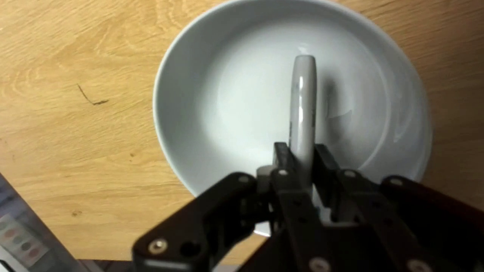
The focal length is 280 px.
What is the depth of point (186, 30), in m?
0.15
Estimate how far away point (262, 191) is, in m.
0.12
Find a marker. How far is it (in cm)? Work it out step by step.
Location: (303, 95)
Endpoints: (301, 164), (305, 55)
Size in the image = √((305 - 301)² + (164 - 55)²) = 109 px
Real size ≈ 6.1 cm
Distance = focal length · real size / size in the image = 280 · 6.1 / 109 = 15.7 cm
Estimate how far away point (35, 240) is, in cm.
76.1
